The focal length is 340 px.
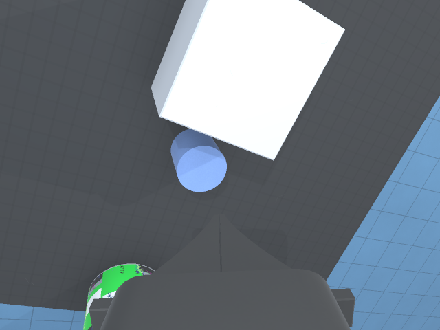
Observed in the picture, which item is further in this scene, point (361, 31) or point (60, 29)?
point (361, 31)

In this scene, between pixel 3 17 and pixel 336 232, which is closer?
pixel 3 17

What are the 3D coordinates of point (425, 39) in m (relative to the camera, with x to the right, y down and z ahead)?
(0.168, -0.103, 0.275)

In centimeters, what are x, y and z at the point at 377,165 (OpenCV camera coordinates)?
(14.9, 0.0, 31.8)

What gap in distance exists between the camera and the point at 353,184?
32.0 centimetres

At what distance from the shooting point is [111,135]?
0.246 m

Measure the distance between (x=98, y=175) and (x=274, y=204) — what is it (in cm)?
15.4

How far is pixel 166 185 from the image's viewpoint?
27.3 centimetres

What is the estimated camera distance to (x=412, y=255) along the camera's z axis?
38.5cm

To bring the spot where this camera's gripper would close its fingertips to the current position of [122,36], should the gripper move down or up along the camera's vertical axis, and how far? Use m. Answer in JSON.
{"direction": "up", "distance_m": 0.118}

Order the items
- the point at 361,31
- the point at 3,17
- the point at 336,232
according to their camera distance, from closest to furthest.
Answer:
the point at 3,17 < the point at 361,31 < the point at 336,232

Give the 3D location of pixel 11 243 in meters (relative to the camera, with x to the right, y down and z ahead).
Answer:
(-0.162, 0.061, 0.262)

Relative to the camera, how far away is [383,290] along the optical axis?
0.400m

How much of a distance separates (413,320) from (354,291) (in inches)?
4.91

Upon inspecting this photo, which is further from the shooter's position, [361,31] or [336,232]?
[336,232]

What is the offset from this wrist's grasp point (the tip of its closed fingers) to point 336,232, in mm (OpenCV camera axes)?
(118, 35, 167)

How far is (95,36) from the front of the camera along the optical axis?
0.217 meters

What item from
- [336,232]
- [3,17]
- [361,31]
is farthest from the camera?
[336,232]

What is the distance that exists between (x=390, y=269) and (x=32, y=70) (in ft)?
1.321

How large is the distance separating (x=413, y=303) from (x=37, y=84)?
47.4 cm

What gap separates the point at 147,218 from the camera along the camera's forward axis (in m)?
0.282

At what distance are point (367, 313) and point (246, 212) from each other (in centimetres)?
23.4

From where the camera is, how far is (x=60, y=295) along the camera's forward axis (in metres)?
0.293

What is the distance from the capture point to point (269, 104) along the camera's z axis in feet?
0.607

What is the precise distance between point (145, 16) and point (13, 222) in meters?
0.181

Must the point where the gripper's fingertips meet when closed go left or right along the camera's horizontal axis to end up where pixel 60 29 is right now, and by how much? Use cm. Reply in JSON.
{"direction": "left", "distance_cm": 10.0}

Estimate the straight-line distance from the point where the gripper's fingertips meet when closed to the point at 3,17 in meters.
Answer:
0.180
